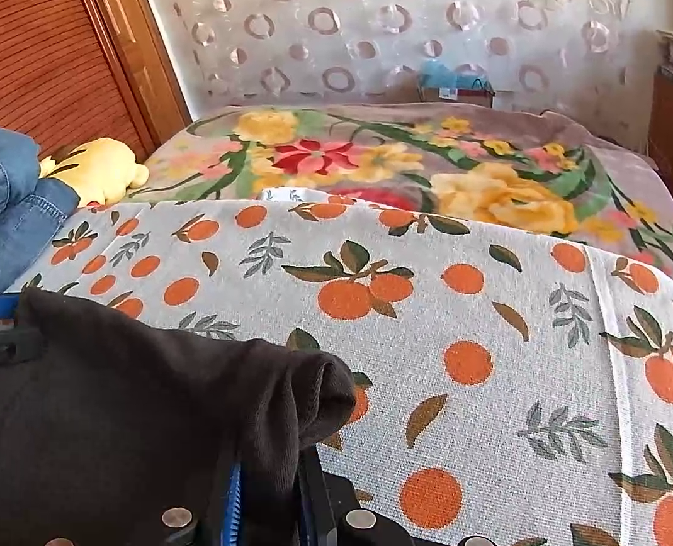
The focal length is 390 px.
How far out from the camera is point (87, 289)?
0.219 m

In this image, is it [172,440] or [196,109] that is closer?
[172,440]

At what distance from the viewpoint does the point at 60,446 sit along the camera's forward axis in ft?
0.385

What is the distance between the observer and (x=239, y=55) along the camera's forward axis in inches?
70.76

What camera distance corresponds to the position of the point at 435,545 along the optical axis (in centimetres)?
6.4

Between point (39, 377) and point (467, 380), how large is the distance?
0.198 meters

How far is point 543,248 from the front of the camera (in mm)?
192

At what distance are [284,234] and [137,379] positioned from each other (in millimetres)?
120

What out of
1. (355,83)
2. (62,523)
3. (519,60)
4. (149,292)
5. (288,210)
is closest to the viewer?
(62,523)

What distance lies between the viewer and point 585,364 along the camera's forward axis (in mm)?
139

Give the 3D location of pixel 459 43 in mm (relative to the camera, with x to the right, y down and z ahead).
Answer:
(599, -1069, 1500)

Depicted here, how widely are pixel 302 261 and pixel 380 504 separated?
0.129 metres

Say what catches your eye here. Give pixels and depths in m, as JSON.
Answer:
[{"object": "yellow plush toy", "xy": [95, 170], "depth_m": 0.726}, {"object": "black pants", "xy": [114, 421], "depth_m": 0.126}]

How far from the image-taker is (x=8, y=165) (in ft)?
0.774

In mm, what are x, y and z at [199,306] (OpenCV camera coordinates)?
(-70, 16, 190)

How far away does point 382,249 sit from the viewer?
20.5 centimetres

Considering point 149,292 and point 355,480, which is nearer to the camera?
point 355,480

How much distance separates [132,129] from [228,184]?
1.808 feet
